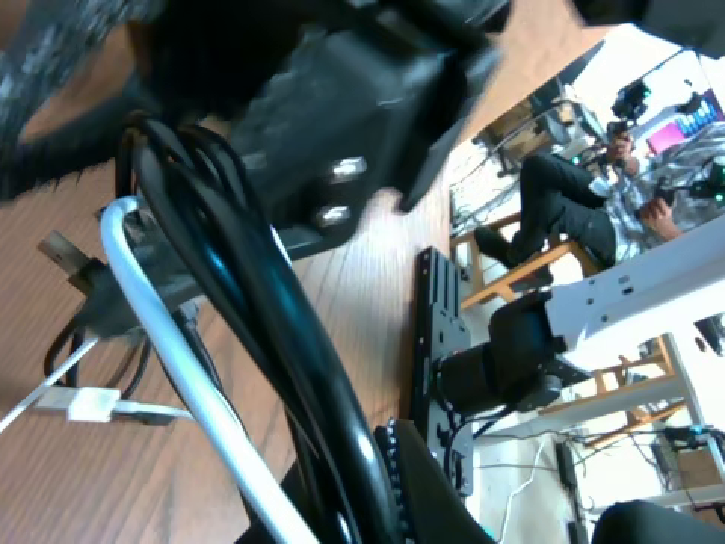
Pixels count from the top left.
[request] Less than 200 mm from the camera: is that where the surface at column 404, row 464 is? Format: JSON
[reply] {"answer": true}
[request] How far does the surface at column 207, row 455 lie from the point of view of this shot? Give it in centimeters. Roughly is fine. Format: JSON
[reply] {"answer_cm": 32}
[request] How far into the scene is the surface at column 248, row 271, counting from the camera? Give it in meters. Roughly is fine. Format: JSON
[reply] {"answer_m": 0.06}
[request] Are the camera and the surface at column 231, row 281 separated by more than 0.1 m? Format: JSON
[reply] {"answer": false}
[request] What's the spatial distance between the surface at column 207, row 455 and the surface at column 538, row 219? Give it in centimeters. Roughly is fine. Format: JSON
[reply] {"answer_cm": 184}
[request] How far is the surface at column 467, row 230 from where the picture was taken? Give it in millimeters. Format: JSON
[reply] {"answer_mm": 2475}
